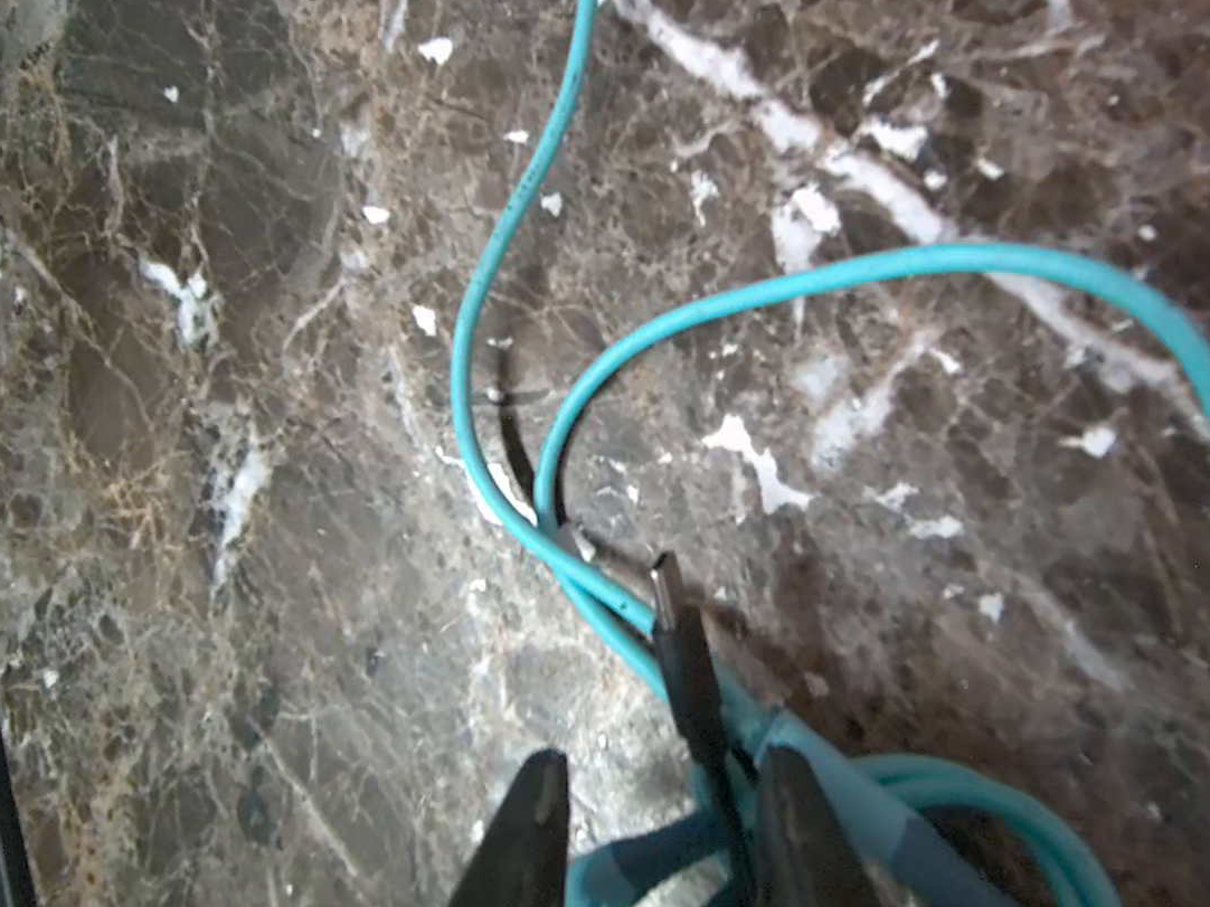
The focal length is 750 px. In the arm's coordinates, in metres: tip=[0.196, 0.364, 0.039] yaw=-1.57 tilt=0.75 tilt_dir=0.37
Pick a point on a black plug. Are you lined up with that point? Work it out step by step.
Black plug: at (667, 611)
Spot straight below the gripper: (689, 754)
Gap right in the image ≈ -0.003 m
Gap up in the image ≈ 0.018 m
Image right, in the arm's axes = (cos(yaw), sin(yaw)) = (cos(-1.57), sin(-1.57)) = (0.001, -1.000)
Image up, in the arm's axes = (-sin(yaw), cos(yaw)) = (1.000, 0.001)
Move = gap right × image right + gap up × image up = -0.003 × (0.001, -1.000) + 0.018 × (1.000, 0.001) = (0.018, 0.003) m
Target = tip + move = (0.196, 0.364) + (0.018, 0.003) = (0.214, 0.367) m
Length of the move = √(0.018² + 0.003²) = 0.018 m
Lined up (within 0.02 m)? 0.018 < 0.02, so yes
